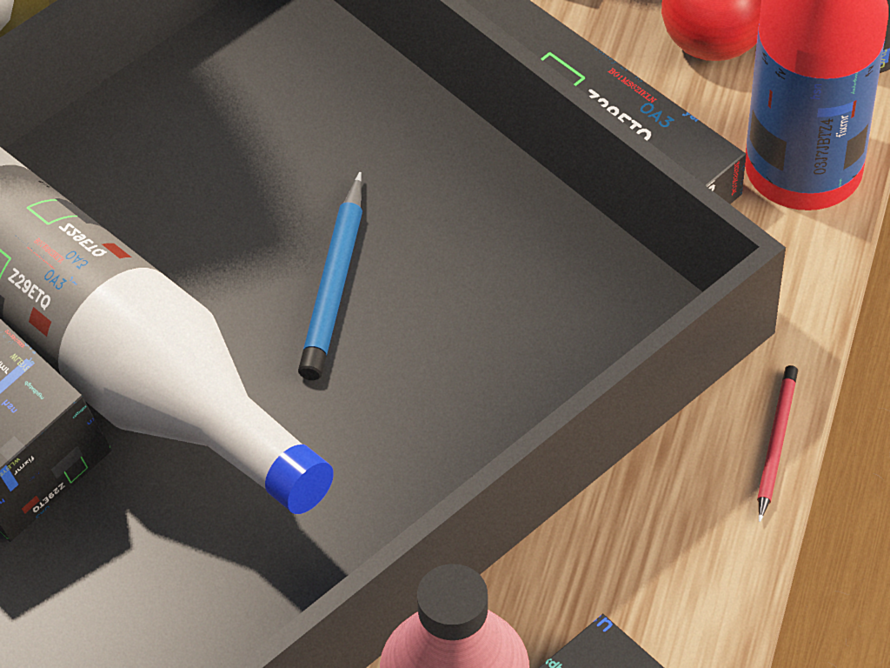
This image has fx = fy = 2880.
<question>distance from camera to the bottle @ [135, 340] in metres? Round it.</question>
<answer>about 1.4 m</answer>
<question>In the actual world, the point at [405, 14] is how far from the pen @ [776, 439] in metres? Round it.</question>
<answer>about 0.3 m</answer>
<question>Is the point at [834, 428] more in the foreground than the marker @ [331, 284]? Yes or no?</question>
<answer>no</answer>
